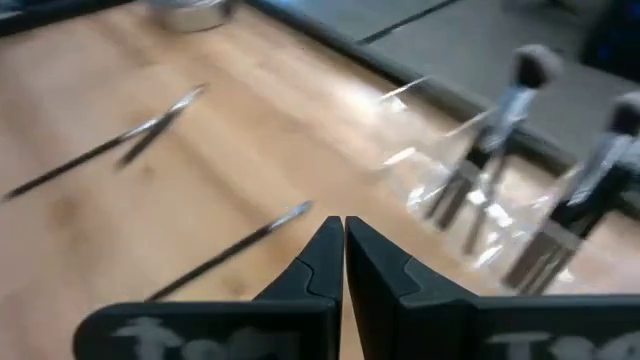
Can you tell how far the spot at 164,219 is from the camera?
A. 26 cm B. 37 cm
A
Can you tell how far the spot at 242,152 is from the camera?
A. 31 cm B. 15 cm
A
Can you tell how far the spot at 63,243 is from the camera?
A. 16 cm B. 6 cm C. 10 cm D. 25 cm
D
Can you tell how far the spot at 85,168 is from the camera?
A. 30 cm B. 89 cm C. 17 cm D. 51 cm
A
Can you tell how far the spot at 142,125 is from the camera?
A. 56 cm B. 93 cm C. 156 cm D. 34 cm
D
